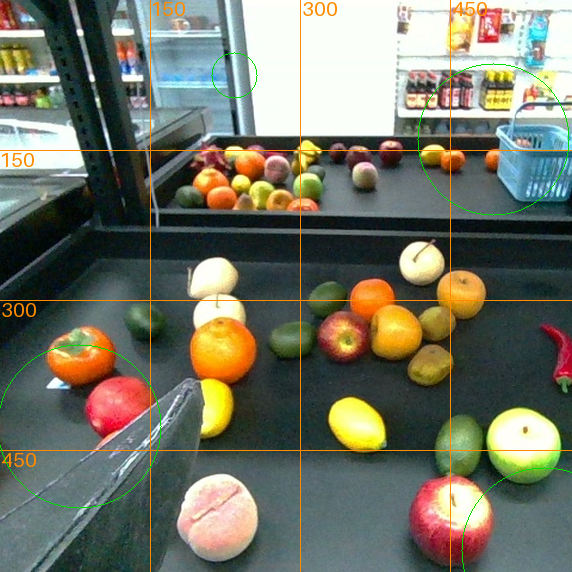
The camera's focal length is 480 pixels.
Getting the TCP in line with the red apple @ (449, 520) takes 8.5 centimeters to the right and 35.8 centimeters down.
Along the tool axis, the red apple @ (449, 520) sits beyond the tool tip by 21.4 centimeters.
